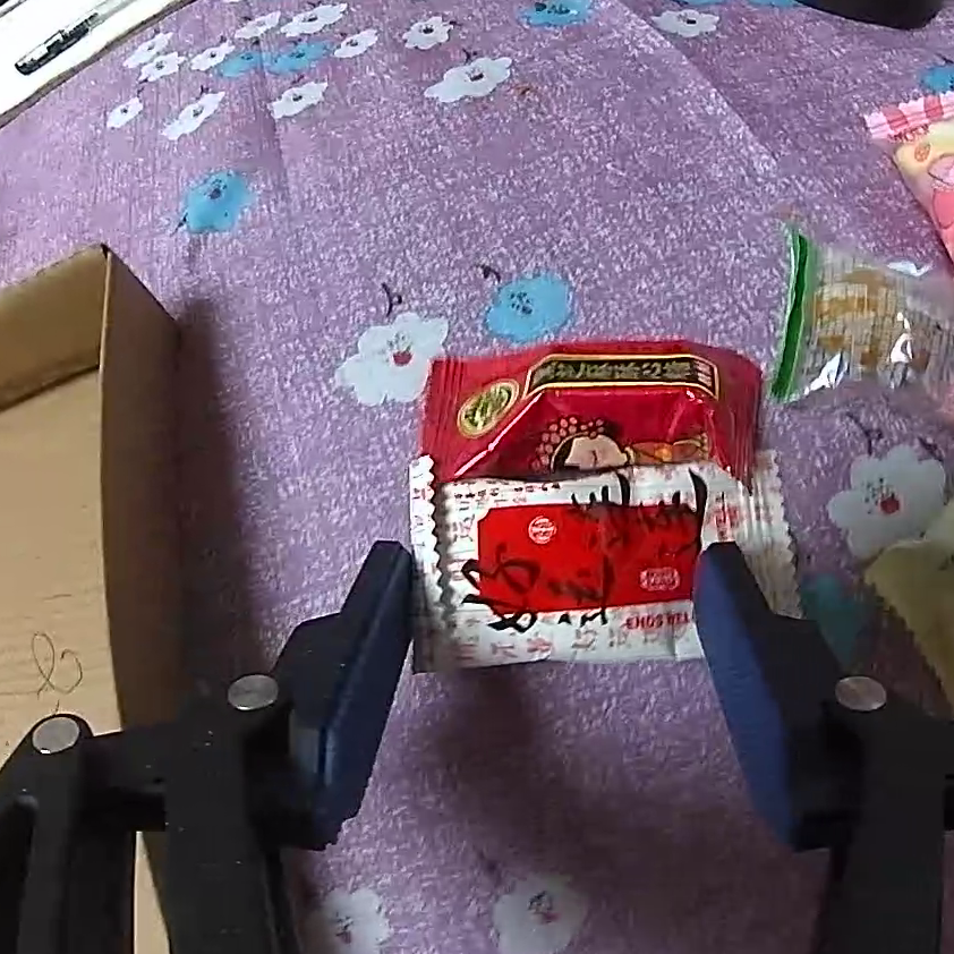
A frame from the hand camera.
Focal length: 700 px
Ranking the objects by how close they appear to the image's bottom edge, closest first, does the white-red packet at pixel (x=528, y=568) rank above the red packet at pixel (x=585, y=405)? yes
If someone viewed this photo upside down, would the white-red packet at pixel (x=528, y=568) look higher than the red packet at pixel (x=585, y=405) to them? yes
